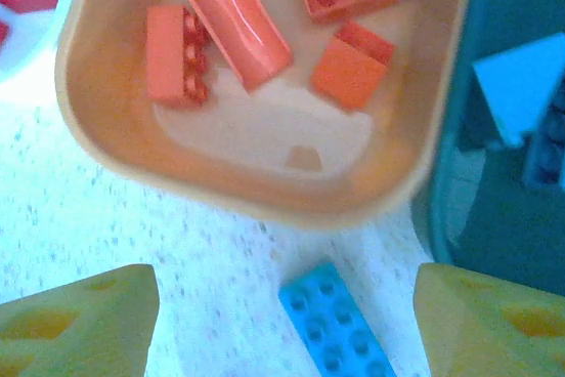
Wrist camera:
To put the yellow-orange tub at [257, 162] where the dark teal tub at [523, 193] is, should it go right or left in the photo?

Right.

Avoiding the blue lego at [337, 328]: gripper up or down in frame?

Up.

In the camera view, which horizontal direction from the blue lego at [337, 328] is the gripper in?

Left.

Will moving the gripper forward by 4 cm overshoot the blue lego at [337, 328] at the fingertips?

No.

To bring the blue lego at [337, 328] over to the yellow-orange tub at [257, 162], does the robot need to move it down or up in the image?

Up.

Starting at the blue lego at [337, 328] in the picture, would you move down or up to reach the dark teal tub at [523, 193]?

Up.

